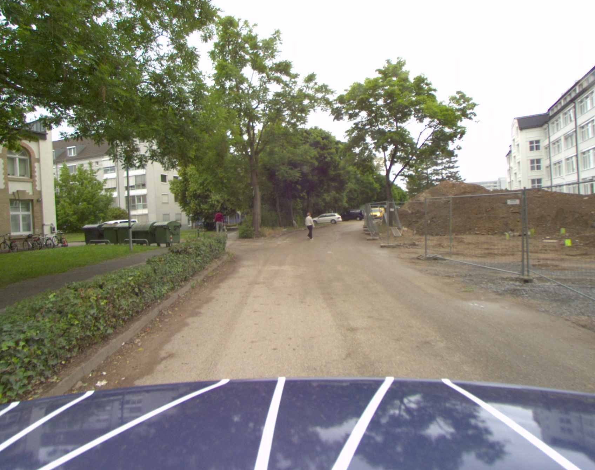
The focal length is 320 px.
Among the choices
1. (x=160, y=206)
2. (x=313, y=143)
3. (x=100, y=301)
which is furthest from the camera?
(x=160, y=206)

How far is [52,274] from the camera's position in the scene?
8.86m

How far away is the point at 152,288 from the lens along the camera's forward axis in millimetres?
5272

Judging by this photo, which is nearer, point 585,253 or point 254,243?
point 585,253

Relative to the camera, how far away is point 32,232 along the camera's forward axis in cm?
2008

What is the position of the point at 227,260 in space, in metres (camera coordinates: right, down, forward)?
(-2.71, 0.96, 12.08)

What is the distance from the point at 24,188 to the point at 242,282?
20.0 m

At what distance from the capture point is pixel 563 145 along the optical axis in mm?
56431

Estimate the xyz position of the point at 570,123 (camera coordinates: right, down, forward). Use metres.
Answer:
(43.45, -17.95, 52.49)

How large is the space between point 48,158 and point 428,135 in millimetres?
24980

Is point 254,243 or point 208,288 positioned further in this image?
point 254,243

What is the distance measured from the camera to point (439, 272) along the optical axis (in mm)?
9315

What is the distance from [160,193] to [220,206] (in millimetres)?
19014

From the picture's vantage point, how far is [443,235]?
18.5 meters

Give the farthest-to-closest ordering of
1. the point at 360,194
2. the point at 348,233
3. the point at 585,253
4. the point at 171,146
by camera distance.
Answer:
the point at 360,194, the point at 348,233, the point at 585,253, the point at 171,146

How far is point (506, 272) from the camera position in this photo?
361 inches

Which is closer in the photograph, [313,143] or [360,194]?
[313,143]

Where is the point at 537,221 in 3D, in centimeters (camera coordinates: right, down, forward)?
(1175, -69, 1633)

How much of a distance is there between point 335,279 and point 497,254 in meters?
6.65

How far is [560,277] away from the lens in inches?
325

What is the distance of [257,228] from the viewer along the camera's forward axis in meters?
21.2

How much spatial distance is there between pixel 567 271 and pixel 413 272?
12.9ft

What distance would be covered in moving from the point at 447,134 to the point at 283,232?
524 inches
